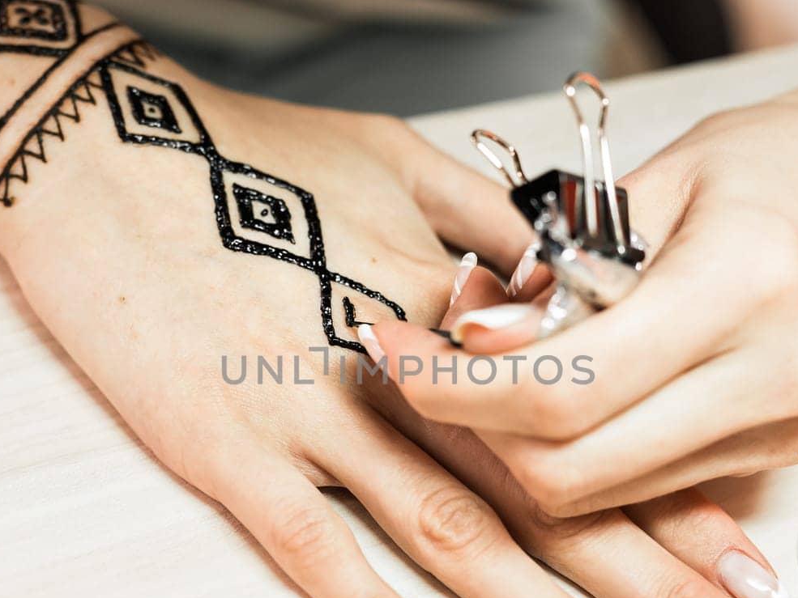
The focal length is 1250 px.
In this picture, how far from the camera is the metal clip handle at pixel (603, 159) (inches)?
9.6 in.
Length of the silver binder clip at pixel (577, 218) (longest side) (inches)?
1.6 in.
How long would a straight line from the metal clip handle at pixel (603, 159) to the silver binder clip at pixel (577, 218) be (inches)?
0.9 in.
Quick question, how long is the metal clip handle at pixel (603, 159) (inches)?
1.4 in.
